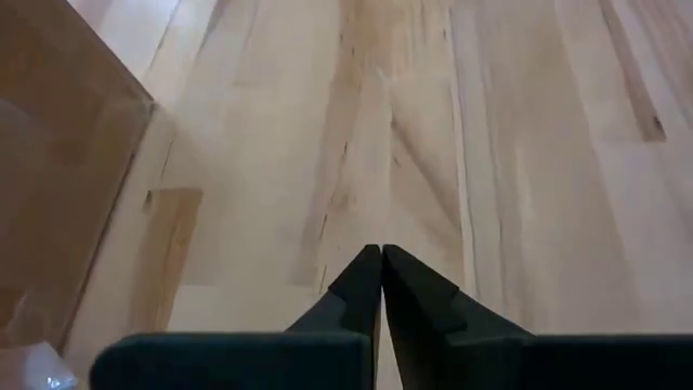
Q1. I'd like the distance from the camera to point (104,151).
A1. 9.8 inches

Q2. I'd like the distance from the camera to point (330,299).
A2. 2.7 inches

Q3. What's the depth of point (162,202) in this frame?
A3. 10.5 inches

Q4. What's the depth to point (459,369)?
A4. 2.0 inches

Q5. the depth at point (148,89)?
A5. 12.6 inches

Q6. Is the camera more than 3 inches away from point (44,179)? Yes or no?
A6. yes

Q7. Tell me the distance between the camera and point (638,35).
A7. 11.0 inches

